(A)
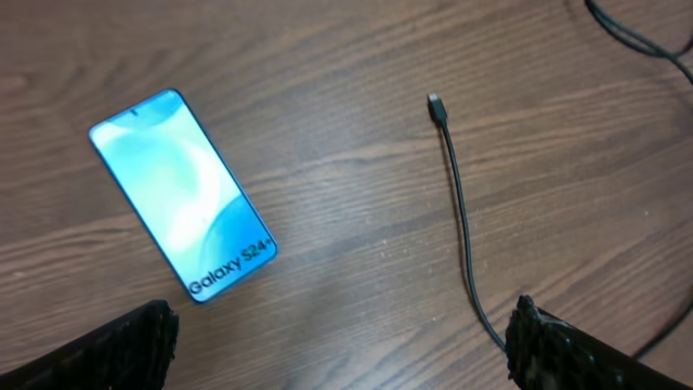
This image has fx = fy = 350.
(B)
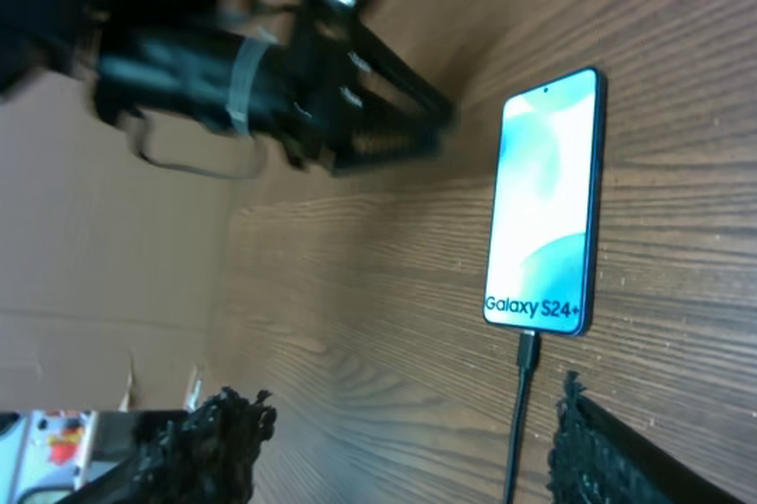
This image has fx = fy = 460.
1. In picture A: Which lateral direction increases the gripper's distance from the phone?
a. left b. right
b
